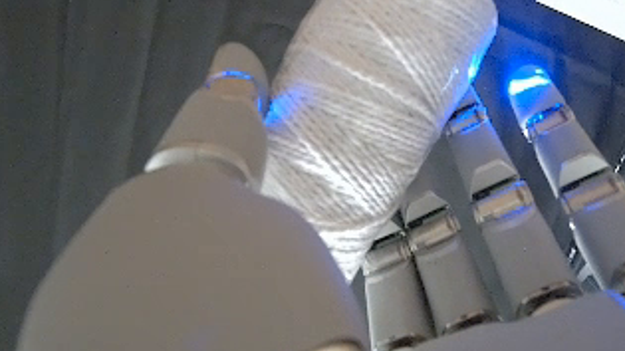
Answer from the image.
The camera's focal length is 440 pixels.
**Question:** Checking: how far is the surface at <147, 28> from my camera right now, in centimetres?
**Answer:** About 61.2 cm

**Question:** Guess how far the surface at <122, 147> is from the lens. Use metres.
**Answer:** About 0.667 m

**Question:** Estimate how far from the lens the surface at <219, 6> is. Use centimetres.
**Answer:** About 59.3 cm

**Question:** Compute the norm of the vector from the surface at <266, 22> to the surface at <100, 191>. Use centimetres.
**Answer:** About 34.0 cm

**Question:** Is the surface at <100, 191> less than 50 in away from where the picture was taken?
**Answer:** Yes

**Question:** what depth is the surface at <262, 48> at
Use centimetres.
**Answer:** About 60.2 cm

